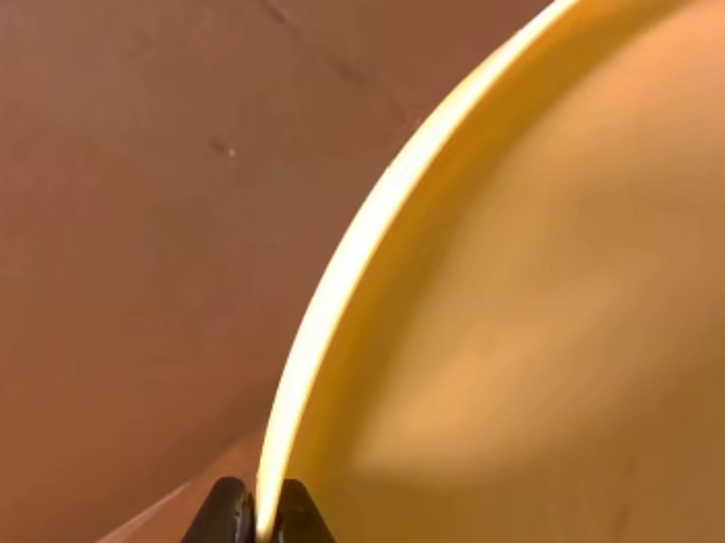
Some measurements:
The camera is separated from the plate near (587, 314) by 138 mm.
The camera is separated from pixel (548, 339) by 135 mm.
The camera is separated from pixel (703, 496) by 164 mm.
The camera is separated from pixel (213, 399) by 695 mm.
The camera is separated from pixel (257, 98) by 479 mm.
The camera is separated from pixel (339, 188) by 550 mm.
